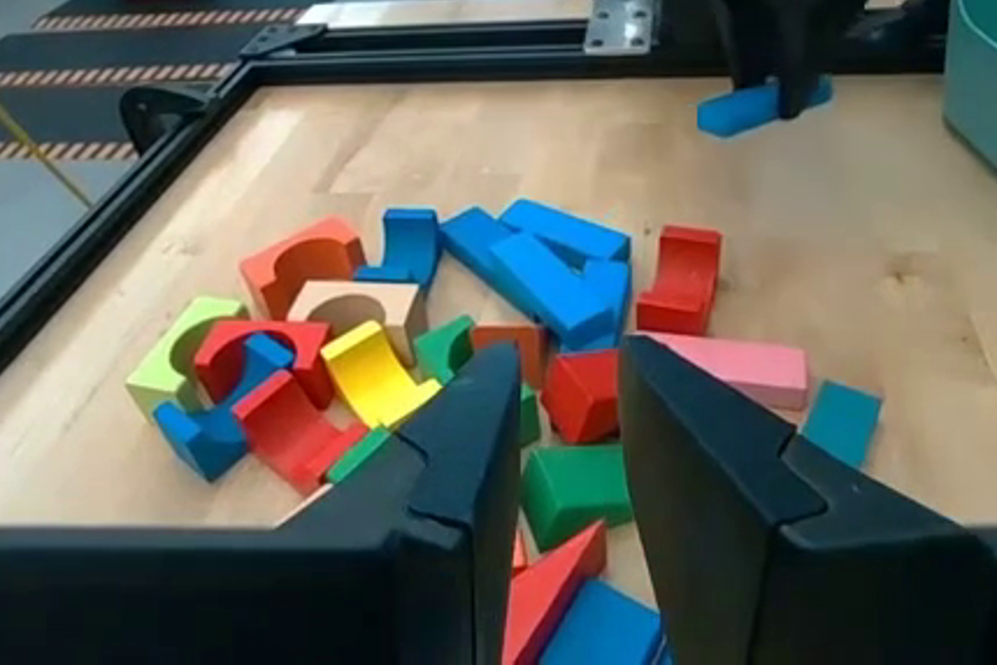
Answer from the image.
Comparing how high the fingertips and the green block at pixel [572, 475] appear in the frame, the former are higher.
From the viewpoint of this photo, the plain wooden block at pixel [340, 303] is 37 cm away.
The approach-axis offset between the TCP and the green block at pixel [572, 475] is 15 cm.
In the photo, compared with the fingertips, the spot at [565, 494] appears lower.
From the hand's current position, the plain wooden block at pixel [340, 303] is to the left.
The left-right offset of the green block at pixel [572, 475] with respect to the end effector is 2 cm to the right.
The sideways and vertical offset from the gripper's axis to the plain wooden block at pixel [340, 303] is 9 cm to the left and 9 cm down.
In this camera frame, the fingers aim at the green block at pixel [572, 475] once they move down.
